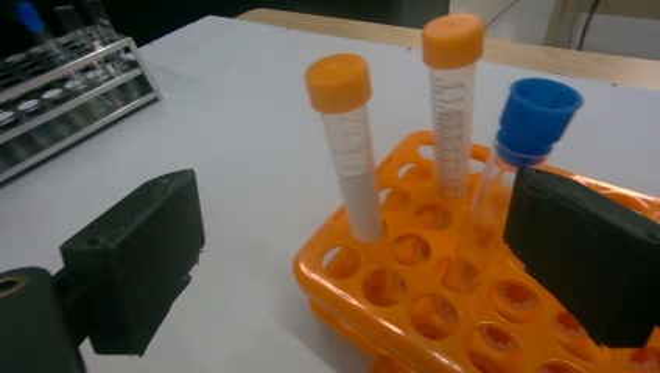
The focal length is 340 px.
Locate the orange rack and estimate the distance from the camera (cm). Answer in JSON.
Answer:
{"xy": [405, 303], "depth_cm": 13.3}

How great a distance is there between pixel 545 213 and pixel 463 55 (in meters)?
0.06

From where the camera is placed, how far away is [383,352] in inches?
5.65

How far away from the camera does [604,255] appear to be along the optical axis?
64 mm

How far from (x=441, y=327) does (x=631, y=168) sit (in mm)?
199

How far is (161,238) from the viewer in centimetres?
7.1

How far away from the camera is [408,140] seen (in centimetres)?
20.4

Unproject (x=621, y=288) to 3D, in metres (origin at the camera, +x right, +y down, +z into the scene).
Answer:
(0.054, 0.019, 0.062)

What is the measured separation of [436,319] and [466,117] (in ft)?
0.27

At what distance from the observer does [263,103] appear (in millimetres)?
355

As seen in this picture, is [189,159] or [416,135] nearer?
[416,135]

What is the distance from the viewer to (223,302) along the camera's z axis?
0.20 m

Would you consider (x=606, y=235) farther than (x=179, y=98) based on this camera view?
No

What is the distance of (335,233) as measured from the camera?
0.16 m

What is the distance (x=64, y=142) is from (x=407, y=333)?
377 mm

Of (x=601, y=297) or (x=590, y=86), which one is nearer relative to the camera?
(x=601, y=297)

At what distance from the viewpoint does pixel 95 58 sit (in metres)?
0.33

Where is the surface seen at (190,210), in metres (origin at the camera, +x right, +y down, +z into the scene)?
(-0.034, 0.006, 0.084)
